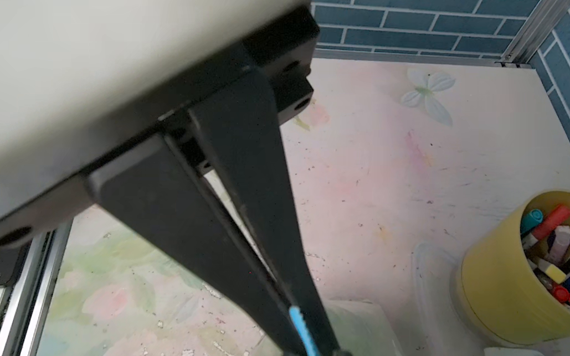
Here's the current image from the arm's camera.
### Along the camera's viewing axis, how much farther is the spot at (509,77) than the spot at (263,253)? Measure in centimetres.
About 52.3cm.

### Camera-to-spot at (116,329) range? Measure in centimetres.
About 41.0cm.

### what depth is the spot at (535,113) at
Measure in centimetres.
About 59.6cm.

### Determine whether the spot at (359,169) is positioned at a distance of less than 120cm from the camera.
Yes.

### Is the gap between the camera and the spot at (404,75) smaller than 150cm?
Yes.

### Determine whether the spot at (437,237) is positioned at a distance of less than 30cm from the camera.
No.

